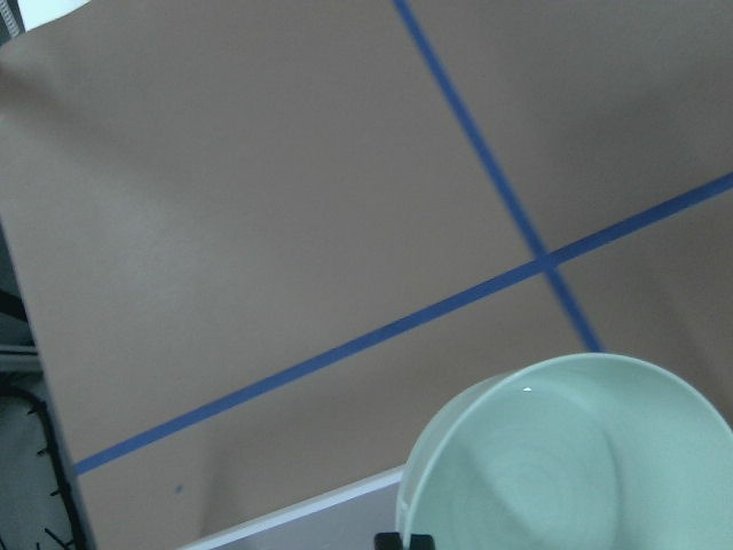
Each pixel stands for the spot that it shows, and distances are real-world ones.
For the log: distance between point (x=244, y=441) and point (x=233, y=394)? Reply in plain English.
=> About 36 mm.
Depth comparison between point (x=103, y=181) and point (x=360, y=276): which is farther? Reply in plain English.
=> point (x=103, y=181)
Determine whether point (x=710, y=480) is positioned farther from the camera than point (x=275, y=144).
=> No
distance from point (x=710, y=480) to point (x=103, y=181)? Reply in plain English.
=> About 468 mm apart.
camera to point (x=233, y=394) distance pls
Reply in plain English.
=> Approximately 402 mm.
